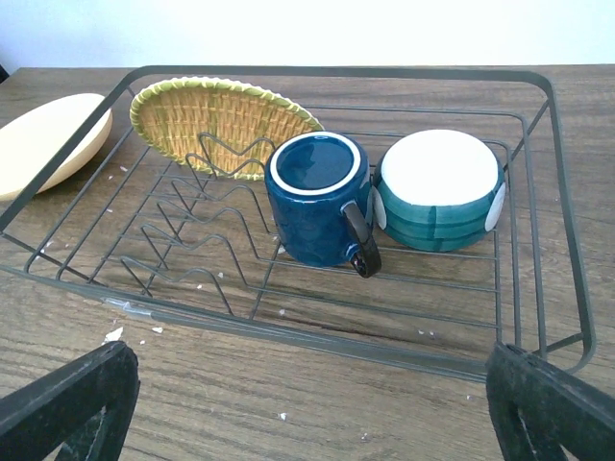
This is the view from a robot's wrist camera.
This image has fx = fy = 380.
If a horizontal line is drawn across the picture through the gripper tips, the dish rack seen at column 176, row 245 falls above it.
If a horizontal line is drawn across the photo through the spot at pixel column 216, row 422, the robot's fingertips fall above it.
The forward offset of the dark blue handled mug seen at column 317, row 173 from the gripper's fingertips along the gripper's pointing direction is 20.7 cm.
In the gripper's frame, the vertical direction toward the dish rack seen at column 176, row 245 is down.
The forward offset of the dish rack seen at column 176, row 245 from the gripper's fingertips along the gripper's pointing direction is 27.9 cm.
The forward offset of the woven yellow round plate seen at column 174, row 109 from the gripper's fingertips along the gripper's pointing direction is 26.2 cm.
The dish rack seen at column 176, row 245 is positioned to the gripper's left.
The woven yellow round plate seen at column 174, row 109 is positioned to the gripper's left.
